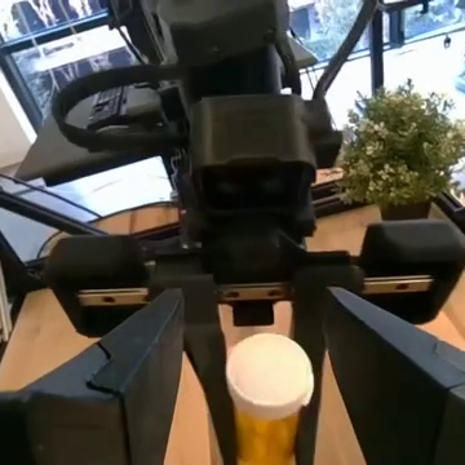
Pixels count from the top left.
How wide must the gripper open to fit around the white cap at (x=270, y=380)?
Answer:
Around 0.026 metres across.
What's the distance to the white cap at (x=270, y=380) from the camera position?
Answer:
It's about 0.126 metres away.
